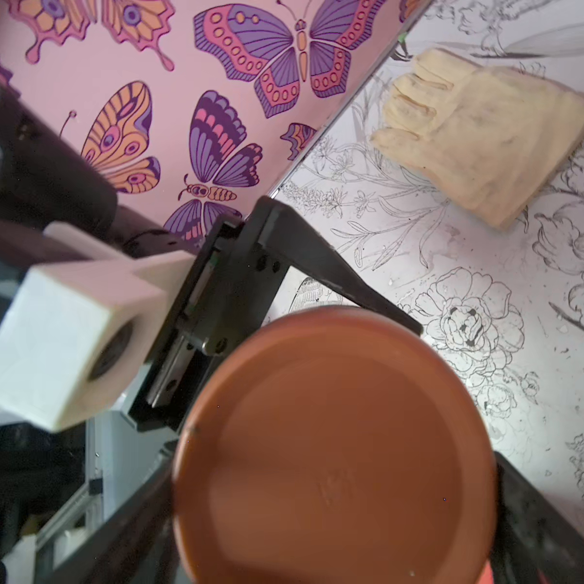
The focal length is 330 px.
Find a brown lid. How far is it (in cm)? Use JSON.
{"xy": [333, 467], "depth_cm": 8.0}
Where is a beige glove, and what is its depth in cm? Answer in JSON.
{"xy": [485, 128], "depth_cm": 35.8}
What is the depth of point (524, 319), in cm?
30.3
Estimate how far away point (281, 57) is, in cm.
50.1
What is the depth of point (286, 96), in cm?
54.5
